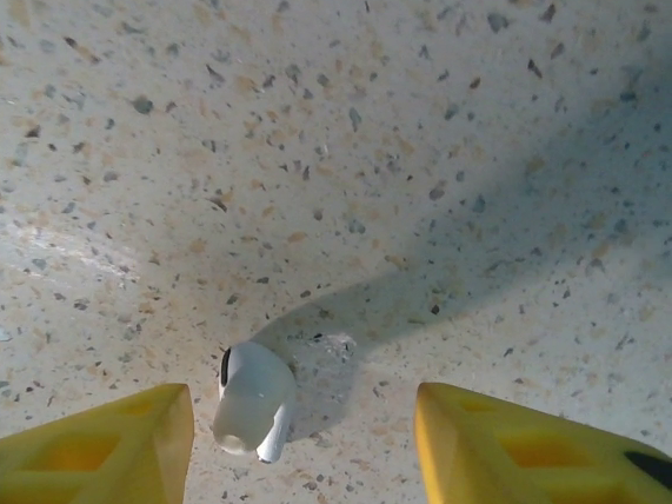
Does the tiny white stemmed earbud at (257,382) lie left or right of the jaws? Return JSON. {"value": "left"}
